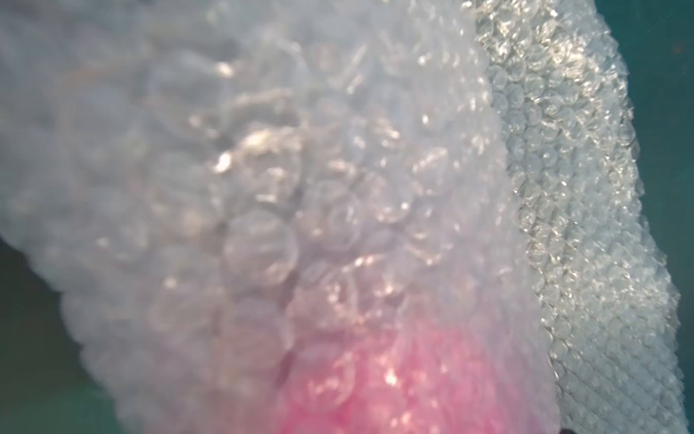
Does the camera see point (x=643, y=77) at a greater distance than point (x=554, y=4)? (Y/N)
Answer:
Y
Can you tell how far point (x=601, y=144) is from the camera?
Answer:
13.5 cm
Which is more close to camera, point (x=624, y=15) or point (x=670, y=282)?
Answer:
point (x=624, y=15)
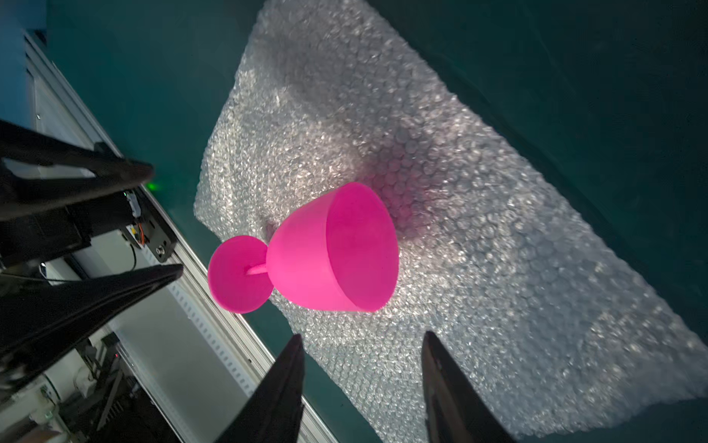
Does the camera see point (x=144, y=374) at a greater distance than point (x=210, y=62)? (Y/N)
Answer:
Y
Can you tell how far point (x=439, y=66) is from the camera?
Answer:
16.6 cm
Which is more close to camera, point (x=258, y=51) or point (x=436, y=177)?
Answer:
point (x=436, y=177)
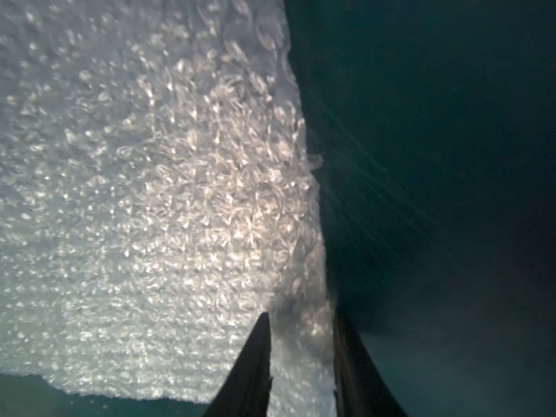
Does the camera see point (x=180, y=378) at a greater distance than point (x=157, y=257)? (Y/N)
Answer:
Y
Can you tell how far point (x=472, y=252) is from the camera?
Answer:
7.0 cm
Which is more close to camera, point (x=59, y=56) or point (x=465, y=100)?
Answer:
point (x=465, y=100)
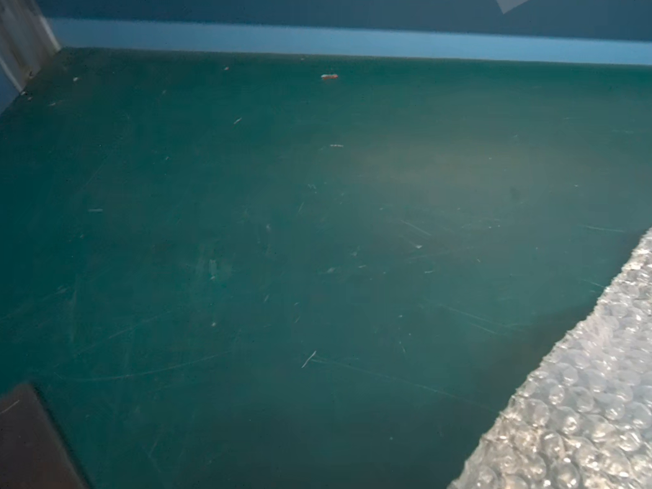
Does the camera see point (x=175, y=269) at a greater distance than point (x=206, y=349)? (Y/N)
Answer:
Y
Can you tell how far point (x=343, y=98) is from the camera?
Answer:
30.3 cm
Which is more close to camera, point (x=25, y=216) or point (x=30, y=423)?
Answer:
point (x=30, y=423)
